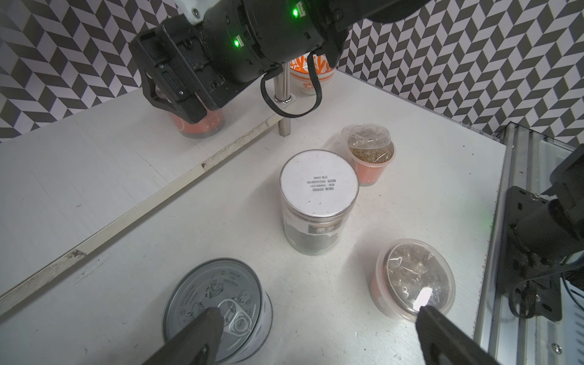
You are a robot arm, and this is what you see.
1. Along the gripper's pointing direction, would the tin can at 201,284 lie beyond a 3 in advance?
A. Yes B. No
B
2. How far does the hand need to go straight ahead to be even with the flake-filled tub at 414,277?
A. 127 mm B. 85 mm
B
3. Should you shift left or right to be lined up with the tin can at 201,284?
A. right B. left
B
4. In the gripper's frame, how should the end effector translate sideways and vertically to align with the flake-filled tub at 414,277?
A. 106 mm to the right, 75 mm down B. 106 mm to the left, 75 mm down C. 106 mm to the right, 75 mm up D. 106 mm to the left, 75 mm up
A
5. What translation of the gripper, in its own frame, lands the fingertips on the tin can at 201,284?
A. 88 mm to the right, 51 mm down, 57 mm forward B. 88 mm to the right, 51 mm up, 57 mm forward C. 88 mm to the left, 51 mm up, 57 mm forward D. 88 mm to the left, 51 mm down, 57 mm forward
D
